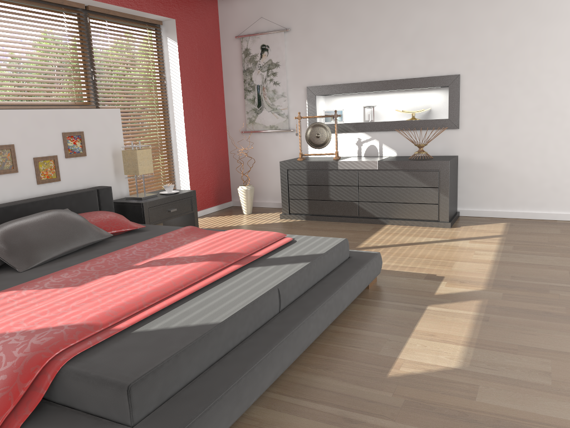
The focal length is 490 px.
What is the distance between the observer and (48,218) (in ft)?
9.82

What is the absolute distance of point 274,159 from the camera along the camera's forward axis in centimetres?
579

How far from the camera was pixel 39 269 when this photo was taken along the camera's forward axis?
267cm

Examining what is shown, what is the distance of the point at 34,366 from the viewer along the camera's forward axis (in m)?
1.55

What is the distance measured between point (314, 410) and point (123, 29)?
167 inches

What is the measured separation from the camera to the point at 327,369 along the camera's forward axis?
2082 mm

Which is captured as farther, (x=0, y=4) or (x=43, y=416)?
(x=0, y=4)

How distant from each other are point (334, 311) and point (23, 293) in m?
1.43

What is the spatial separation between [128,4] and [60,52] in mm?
832

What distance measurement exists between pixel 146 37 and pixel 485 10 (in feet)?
10.7

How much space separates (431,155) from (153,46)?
3.08 meters

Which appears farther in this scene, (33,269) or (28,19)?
(28,19)

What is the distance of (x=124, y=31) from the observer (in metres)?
4.75

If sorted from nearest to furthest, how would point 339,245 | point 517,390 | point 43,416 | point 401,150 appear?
point 43,416 → point 517,390 → point 339,245 → point 401,150

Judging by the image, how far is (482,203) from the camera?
4829mm

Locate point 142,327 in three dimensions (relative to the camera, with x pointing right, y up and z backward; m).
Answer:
(-0.53, -0.42, -1.84)

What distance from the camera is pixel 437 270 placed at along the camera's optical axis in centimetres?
330

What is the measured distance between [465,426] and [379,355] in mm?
553

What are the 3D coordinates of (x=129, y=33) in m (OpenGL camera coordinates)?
(-1.51, 1.75, -4.79)

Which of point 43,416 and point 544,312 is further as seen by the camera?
point 544,312

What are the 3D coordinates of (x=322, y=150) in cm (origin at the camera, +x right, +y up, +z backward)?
(42, 70, -549)

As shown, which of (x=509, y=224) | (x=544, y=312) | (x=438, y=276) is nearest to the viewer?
(x=544, y=312)

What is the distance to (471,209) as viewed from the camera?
488cm
